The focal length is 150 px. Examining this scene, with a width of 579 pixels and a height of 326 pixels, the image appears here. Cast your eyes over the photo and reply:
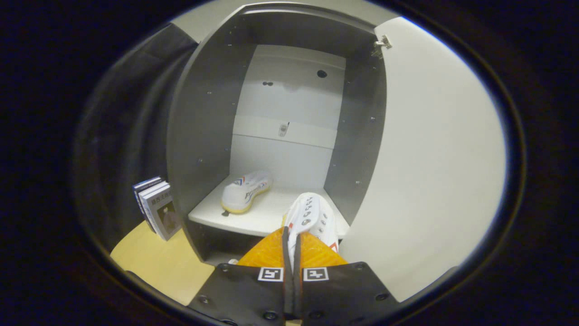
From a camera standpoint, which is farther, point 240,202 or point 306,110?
point 306,110

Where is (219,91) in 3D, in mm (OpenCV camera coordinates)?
(-172, -207, 268)

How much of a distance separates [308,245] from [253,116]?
460 mm

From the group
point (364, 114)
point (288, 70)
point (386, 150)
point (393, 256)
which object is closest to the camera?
point (393, 256)

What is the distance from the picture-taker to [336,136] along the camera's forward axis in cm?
48.2

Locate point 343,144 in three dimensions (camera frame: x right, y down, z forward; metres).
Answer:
(0.146, -0.082, 0.414)

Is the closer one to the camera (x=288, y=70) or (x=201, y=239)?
(x=201, y=239)

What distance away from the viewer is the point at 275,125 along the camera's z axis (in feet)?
1.530

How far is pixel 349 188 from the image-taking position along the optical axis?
32.9 centimetres

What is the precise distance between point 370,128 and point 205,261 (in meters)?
0.545

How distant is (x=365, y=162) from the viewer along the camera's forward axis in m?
0.273

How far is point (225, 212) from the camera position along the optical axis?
267 mm

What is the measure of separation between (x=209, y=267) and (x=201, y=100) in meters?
0.565

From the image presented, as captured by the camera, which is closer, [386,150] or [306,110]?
[386,150]

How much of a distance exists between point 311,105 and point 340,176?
0.284 metres

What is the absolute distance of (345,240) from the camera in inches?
10.75

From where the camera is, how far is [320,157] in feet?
1.672

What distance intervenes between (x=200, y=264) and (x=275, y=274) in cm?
52.6

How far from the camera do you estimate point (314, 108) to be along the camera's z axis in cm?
46.0

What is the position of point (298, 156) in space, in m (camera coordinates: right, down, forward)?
(0.017, -0.049, 0.504)

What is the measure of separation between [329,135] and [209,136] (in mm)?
373

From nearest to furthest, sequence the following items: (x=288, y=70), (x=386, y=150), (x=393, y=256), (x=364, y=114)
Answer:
1. (x=393, y=256)
2. (x=386, y=150)
3. (x=364, y=114)
4. (x=288, y=70)

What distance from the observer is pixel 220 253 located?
0.318 meters
